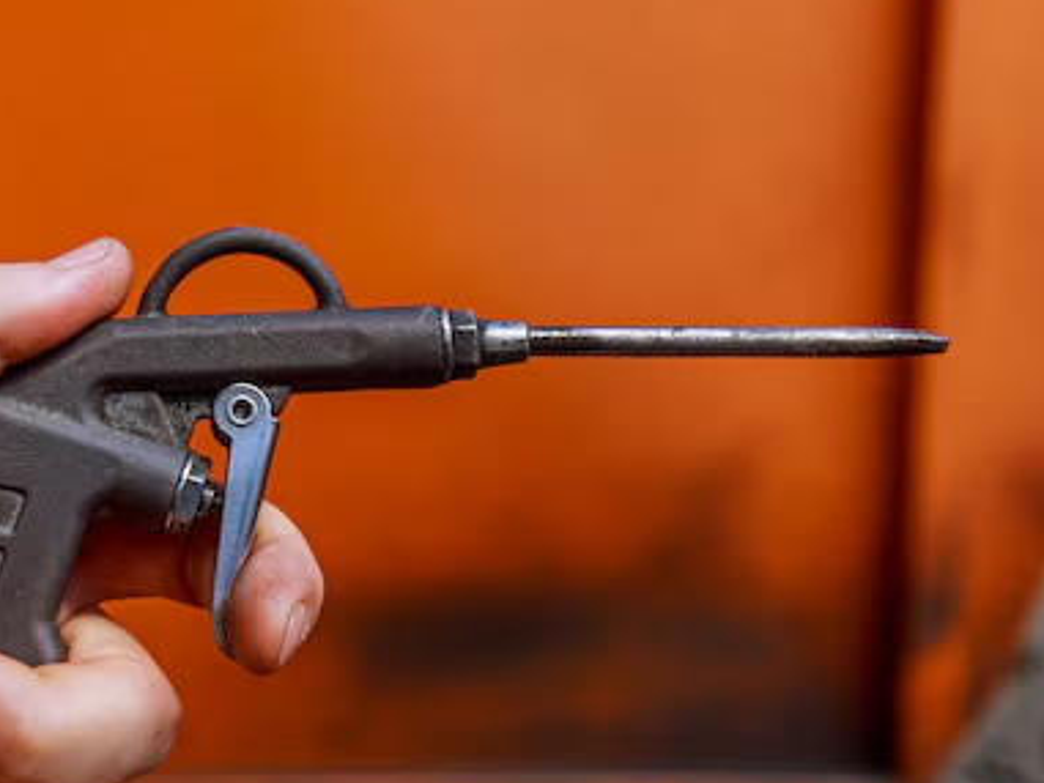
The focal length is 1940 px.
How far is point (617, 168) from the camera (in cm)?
61.9
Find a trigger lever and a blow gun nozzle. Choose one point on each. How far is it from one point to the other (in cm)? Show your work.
Trigger lever: pixel (239, 483), depth ≈ 40.7 cm
Blow gun nozzle: pixel (700, 340), depth ≈ 39.9 cm
Gap across the image ≈ 10.0 cm
Depth gap = 40.7 - 39.9 = 0.8 cm
Distance = √(gap across the image² + depth gap²) = √(10.0² + 0.8²) = 10.0 cm
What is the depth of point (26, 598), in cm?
41.4
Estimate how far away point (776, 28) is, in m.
0.612
